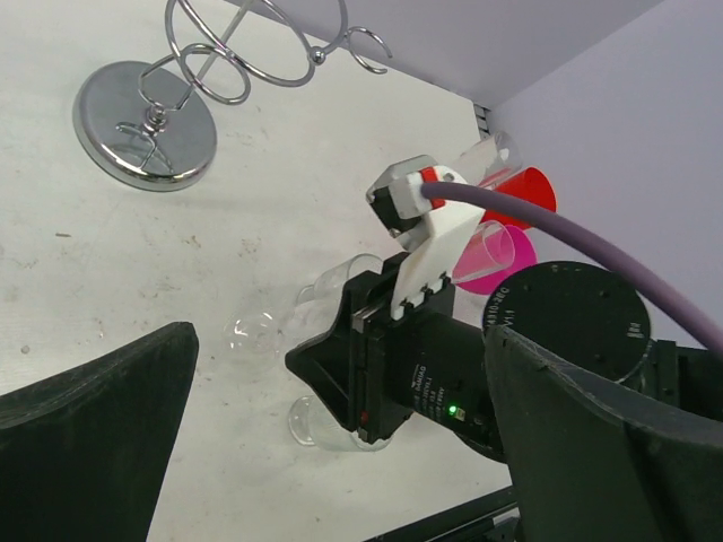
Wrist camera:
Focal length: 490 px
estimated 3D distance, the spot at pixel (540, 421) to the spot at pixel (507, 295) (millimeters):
86
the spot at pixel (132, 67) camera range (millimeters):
529
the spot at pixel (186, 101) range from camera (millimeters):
561
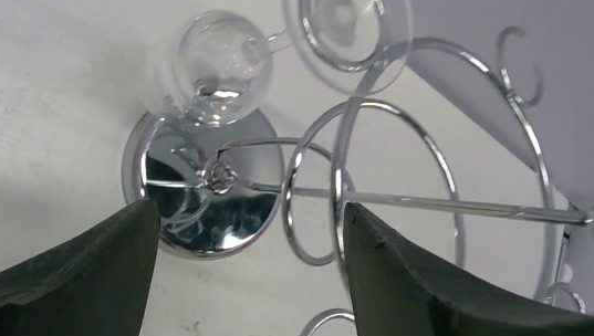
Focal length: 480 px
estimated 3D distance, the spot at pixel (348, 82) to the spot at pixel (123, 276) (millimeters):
434
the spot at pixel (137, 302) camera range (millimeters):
124
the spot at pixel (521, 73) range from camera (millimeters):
537
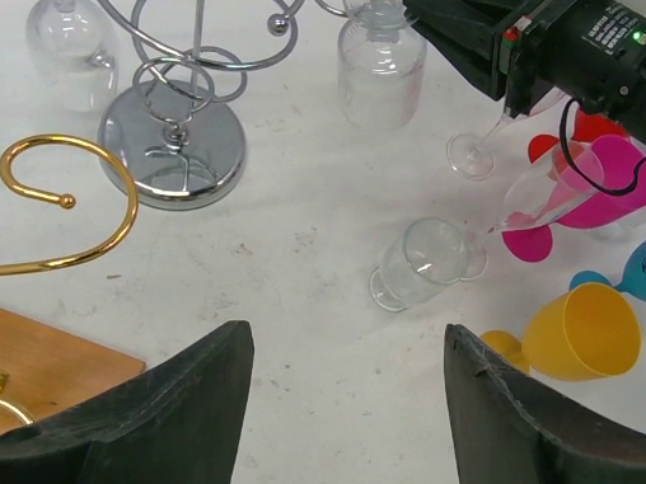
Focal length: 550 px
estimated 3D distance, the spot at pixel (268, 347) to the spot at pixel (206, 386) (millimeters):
447
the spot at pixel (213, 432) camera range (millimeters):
111
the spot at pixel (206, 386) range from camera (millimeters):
107
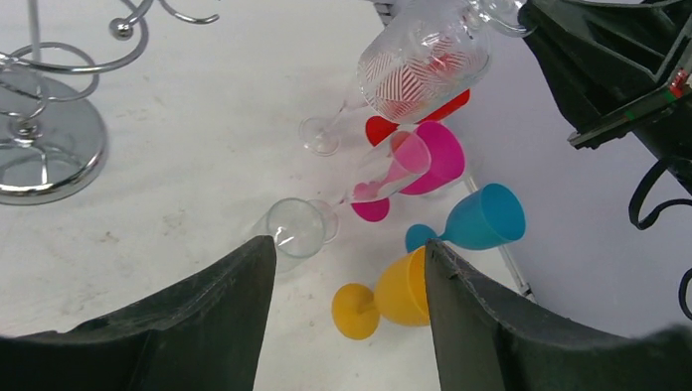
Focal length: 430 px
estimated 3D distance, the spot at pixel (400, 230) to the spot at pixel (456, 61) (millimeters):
439
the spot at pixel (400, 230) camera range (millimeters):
676
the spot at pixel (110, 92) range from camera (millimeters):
529
